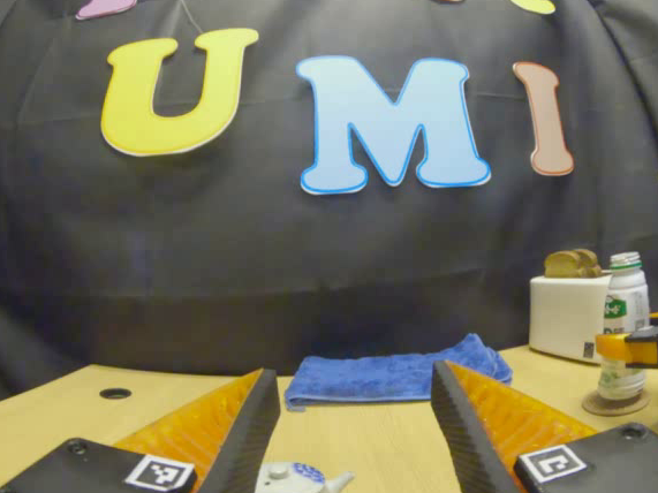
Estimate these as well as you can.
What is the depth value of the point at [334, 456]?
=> ~376 mm
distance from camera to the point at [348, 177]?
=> ~692 mm
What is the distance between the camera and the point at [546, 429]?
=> ~80 mm
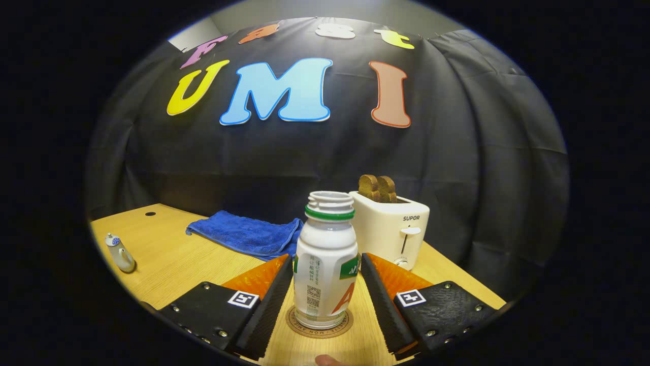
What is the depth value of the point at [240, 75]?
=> ~384 mm
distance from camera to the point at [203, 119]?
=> ~401 mm
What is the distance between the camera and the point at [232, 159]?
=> ~431 mm
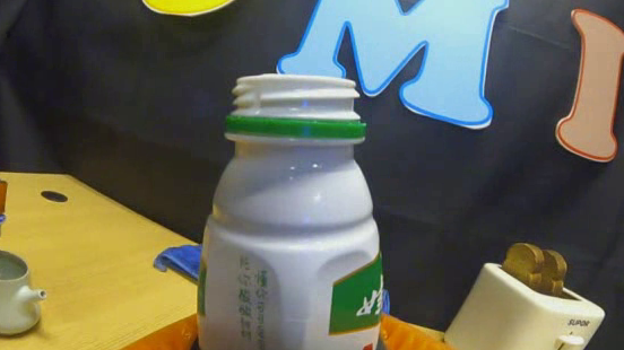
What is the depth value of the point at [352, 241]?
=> ~87 mm
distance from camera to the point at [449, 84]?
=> ~515 mm
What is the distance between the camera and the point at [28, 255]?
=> ~363 mm
